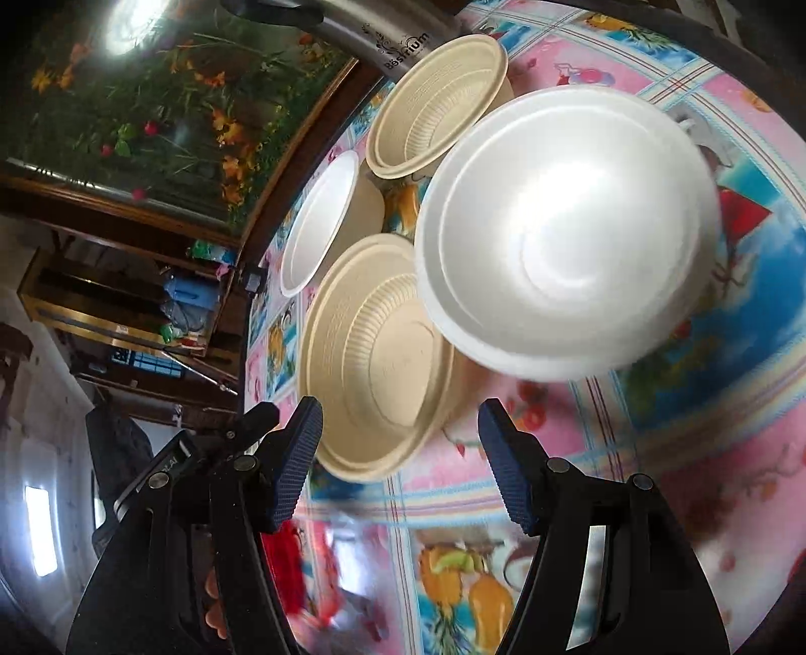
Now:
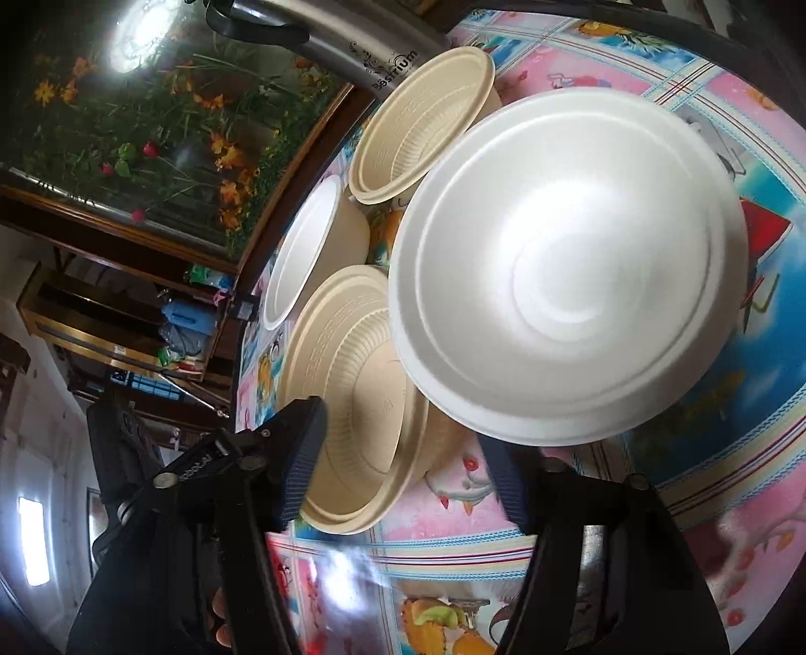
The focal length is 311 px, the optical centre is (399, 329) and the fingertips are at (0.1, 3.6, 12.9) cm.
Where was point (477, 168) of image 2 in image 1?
[491, 152]
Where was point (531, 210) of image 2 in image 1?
[538, 191]
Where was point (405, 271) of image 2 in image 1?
[429, 240]
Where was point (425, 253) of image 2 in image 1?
[447, 225]
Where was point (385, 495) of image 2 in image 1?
[407, 445]
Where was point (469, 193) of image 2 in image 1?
[484, 174]
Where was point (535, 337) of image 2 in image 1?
[541, 298]
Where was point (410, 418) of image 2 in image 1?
[435, 375]
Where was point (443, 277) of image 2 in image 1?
[463, 247]
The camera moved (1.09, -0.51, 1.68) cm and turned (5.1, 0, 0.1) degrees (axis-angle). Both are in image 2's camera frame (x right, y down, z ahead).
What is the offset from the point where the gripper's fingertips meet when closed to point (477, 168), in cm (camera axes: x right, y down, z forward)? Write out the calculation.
Same point in image 1: (491, 152)
Lens distortion: too large to triangulate
Depth by eye ≈ 11.2 cm
Right of the camera ≈ 3.2 cm
Down from the camera ≈ -6.6 cm
From the fingertips = (right, down, depth) - fingertips = (3.2, -6.6, 11.2) - (0.1, 3.6, 12.9) = (3.1, -10.2, -1.7) cm
If I closed now, would that point be between the fingertips? no
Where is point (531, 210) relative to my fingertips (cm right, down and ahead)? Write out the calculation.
Same point in image 1: (538, 191)
Lens distortion: too large to triangulate
Depth by eye ≈ 11.5 cm
Right of the camera ≈ 5.5 cm
Down from the camera ≈ -5.0 cm
From the fingertips = (right, down, depth) - fingertips = (5.5, -5.0, 11.5) - (0.1, 3.6, 12.9) = (5.4, -8.6, -1.4) cm
If I closed now, would that point be between the fingertips? no
